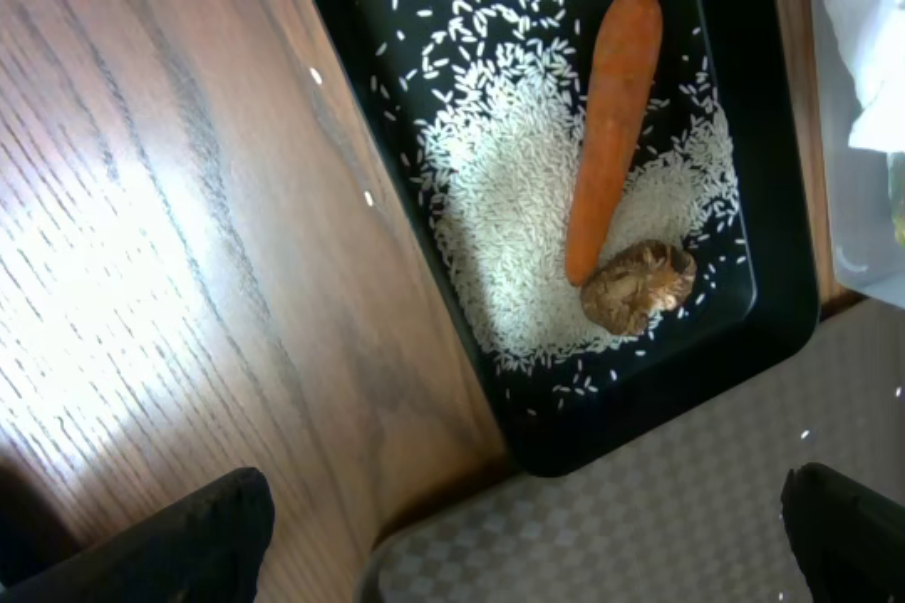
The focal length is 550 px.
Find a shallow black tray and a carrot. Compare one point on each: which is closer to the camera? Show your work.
Shallow black tray: pixel (751, 327), depth ≈ 33.0 cm
Carrot: pixel (632, 27), depth ≈ 23.5 cm
Depths: 23.5 < 33.0
Closer: carrot
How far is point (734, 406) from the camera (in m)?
0.351
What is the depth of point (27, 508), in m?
0.241
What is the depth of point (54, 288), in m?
0.221
